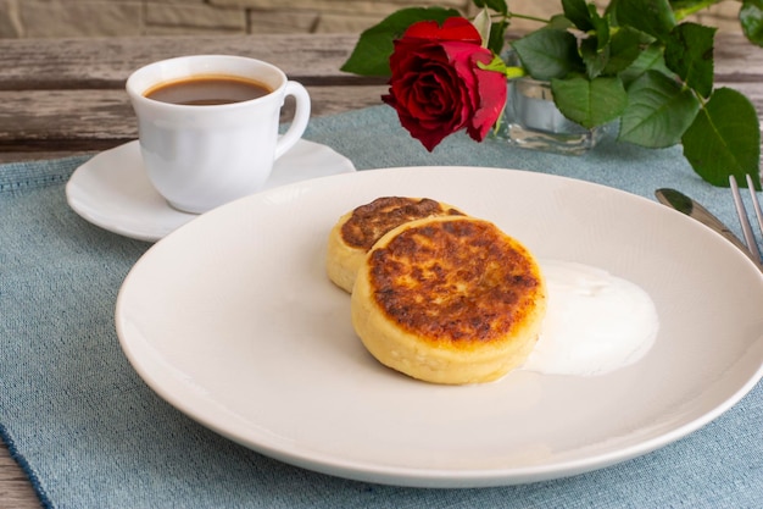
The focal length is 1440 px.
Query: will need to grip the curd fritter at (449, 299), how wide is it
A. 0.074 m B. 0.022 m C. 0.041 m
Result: A.
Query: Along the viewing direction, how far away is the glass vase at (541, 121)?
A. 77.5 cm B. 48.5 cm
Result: A.
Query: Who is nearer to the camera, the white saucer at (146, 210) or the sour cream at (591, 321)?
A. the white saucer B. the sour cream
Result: B.
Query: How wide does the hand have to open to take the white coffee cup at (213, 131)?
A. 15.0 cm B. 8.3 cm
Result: B.
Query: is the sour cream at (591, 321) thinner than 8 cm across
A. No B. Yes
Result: B.
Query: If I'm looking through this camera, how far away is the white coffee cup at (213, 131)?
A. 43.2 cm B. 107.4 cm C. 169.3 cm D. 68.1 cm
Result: D.
